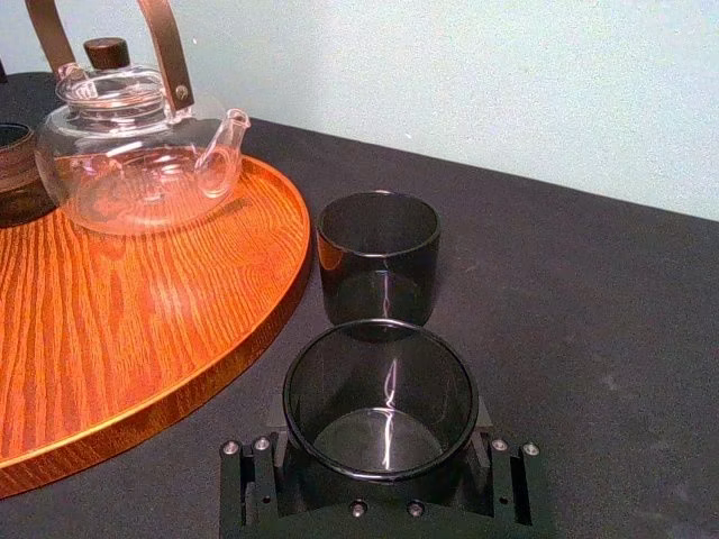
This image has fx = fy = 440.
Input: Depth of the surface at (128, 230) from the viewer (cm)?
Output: 31.0
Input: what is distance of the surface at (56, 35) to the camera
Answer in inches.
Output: 12.5
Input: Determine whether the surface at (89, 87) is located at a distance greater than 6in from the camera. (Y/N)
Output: Y
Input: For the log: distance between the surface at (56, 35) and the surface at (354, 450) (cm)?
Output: 35.4
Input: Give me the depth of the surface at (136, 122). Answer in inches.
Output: 11.4
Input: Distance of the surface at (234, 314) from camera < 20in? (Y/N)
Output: Y
